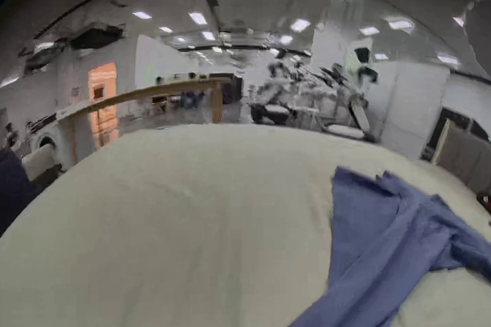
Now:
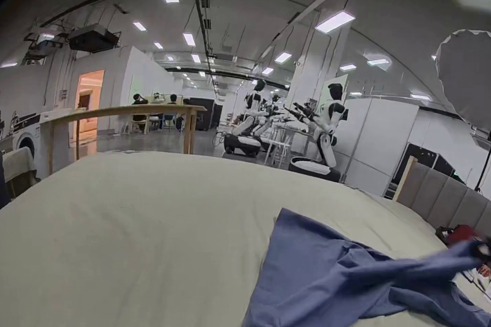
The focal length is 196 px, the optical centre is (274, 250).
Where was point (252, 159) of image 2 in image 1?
[282, 127]
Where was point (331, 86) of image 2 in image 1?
[357, 50]
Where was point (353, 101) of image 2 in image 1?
[381, 64]
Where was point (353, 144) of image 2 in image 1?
[384, 108]
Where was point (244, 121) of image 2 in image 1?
[269, 91]
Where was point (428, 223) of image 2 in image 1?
[469, 188]
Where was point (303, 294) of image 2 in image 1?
[381, 245]
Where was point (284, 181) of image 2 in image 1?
[329, 142]
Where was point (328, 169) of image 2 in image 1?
[361, 132]
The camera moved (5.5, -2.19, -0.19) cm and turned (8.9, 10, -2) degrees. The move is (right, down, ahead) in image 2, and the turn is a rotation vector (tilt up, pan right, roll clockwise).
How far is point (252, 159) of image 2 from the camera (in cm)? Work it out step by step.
Same point in image 1: (282, 127)
Lens distortion: too large to triangulate
Depth by eye ≈ 342.6 cm
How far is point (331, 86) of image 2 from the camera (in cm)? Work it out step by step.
Same point in image 1: (357, 50)
Lens distortion: too large to triangulate
Depth by eye ≈ 189.2 cm
